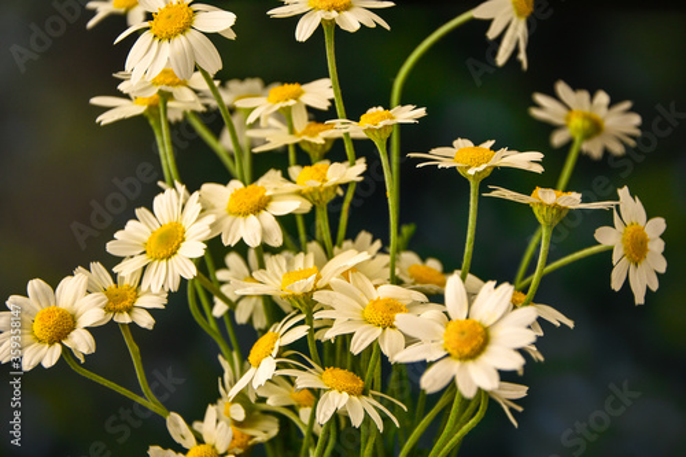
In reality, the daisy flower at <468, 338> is 0.9 inches wide.
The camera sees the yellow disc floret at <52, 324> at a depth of 7.4 inches.
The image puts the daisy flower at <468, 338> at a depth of 6.6 inches.
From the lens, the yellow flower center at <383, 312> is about 7.3 inches away.
